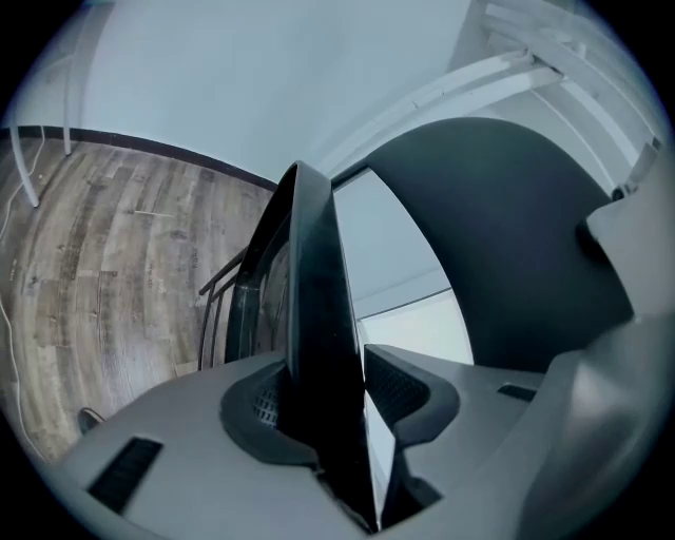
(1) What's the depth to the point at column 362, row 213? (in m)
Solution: 0.923 m
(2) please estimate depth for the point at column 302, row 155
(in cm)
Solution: 102.4 cm
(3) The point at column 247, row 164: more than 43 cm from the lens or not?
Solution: yes
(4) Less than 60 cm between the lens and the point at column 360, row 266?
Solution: no
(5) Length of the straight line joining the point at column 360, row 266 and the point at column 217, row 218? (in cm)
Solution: 89.3 cm
